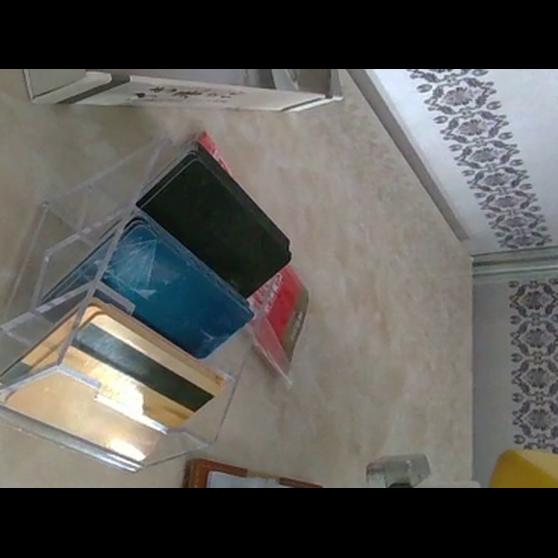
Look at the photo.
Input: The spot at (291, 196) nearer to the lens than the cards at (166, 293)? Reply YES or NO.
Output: NO
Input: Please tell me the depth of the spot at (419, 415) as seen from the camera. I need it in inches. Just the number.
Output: 26.7
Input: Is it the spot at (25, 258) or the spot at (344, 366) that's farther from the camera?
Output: spot at (344, 366)
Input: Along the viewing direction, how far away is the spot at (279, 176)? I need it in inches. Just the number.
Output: 17.7
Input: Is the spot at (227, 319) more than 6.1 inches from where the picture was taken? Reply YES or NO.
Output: YES
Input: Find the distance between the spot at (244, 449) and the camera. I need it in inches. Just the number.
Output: 14.9
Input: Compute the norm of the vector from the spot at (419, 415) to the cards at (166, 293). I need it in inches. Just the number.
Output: 19.3
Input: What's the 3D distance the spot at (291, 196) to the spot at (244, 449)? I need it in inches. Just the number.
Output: 7.6
